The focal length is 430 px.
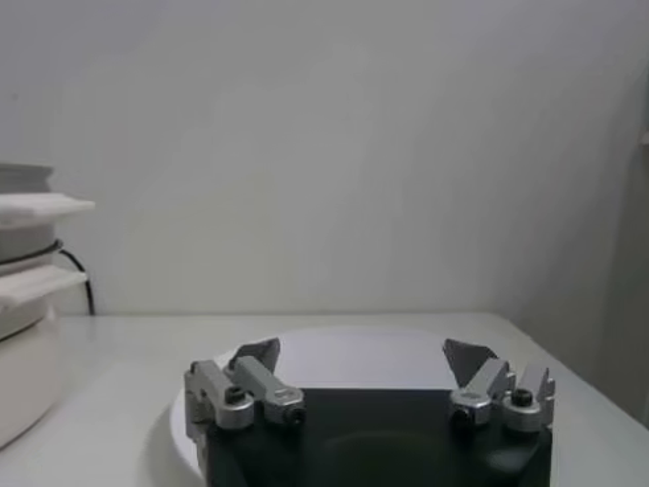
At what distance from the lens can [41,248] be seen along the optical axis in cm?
36.4

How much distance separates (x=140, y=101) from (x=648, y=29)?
2.501ft

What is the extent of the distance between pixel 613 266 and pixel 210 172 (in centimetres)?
66.4

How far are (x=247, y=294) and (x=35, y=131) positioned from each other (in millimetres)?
386

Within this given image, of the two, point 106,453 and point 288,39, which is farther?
point 288,39

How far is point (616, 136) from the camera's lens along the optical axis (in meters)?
0.66

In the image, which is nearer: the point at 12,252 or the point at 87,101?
the point at 12,252

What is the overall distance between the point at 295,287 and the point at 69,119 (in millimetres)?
408

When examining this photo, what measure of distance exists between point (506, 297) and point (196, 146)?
53.9 centimetres

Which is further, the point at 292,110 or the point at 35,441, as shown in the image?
the point at 292,110

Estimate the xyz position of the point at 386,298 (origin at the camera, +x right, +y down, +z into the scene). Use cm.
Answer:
(10.0, 8.7, 68.6)

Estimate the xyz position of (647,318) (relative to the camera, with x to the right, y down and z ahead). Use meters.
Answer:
(0.550, 0.127, 0.708)

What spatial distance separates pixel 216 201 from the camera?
0.66m

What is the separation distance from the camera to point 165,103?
2.075 ft

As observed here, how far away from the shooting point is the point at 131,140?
64.1 centimetres

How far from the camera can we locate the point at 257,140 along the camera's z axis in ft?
2.10

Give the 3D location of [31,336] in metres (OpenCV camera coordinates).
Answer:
(-0.241, 0.077, 0.364)

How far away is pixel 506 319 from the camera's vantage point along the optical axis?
0.65 metres

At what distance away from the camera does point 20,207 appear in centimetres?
30.8

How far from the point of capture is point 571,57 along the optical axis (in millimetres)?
632

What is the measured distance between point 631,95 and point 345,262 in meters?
0.51
